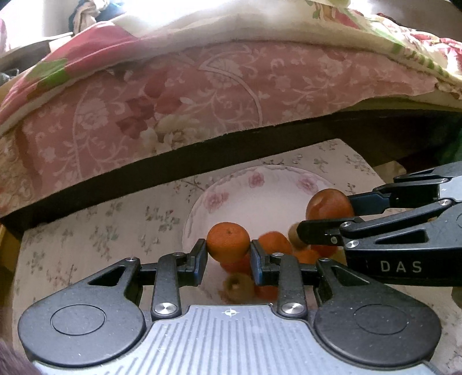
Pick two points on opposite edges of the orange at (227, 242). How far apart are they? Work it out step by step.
Physical size ≈ 2.8 cm
Opposite edges: (226, 262), (229, 222)
Apparent size = √((229 - 226)² + (262 - 222)²) = 40 px
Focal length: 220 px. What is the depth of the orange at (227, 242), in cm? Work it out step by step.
Depth = focal length × physical size / apparent size = 220 × 2.8 / 40 = 15.4 cm
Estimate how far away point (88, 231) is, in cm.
24.6
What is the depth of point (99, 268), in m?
0.213
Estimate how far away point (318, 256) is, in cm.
17.8
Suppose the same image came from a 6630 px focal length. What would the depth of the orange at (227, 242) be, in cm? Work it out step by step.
Depth = focal length × physical size / apparent size = 6630 × 2.8 / 40 = 464.1 cm
